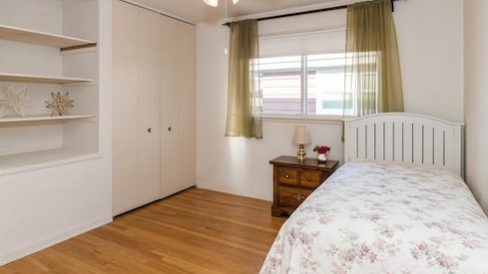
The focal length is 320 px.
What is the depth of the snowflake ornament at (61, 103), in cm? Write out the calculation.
Edge pixels: (45, 103), (73, 103)
Actual size ≈ 30.3 cm
Apparent size = 73 - 45 = 28 px
Depth = focal length × actual size / apparent size = 320 × 30.3 / 28 = 346.3 cm
